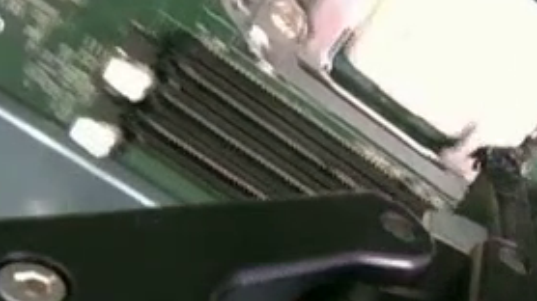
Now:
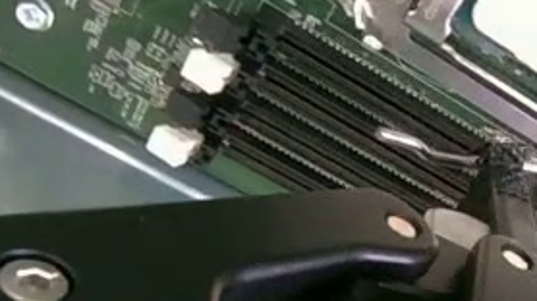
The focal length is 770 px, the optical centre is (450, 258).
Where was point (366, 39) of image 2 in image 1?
[260, 63]
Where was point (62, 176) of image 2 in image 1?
out of view
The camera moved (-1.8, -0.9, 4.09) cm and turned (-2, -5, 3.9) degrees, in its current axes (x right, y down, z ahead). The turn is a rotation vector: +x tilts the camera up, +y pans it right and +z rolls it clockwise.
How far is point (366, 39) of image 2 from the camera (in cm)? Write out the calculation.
Match in image 1: (260, 63)
Lens distortion: small
Corrected for the turn = (260, 63) rotated by (2, 5, -3.9) degrees = (315, 49)
Disparity in x = 315 - 366 = -51 px
Pixels from centre = 315 - 450 = -135 px
Depth = (focal length * move right - pixels from centre * move ahead) / disparity = (770 * (-1.8) - (-135) * 4.09) / (-51) = (-1386 - (-552.15)) / (-51) = -833.85 / (-51) = 16.4 cm
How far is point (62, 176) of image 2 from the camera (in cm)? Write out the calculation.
Match in image 1: out of view, so can't triangulate
Depth: about 17.4 cm
